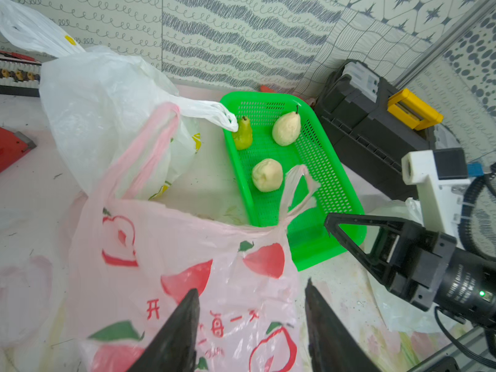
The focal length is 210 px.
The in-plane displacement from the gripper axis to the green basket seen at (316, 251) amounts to 4.8 inches to the right and 8.1 inches down.
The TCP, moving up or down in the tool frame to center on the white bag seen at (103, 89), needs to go 2.6 inches up.
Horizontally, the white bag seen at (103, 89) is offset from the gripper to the left.
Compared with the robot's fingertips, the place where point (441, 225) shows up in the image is higher.
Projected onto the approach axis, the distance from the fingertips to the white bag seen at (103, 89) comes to 8.4 inches.
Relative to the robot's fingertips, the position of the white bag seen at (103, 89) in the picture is higher.
